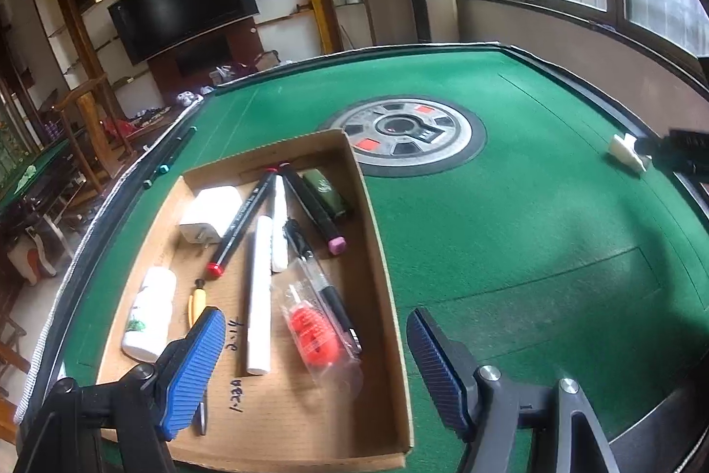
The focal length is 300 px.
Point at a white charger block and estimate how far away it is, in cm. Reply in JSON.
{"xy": [211, 214], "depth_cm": 27.2}
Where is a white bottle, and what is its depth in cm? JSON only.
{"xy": [150, 314], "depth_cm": 20.1}
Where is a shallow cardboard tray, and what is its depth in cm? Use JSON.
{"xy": [382, 265], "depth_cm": 18.1}
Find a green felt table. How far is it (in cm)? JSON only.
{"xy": [540, 187], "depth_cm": 23.9}
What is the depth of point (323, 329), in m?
0.177
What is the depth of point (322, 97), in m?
0.505
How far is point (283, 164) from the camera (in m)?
0.331
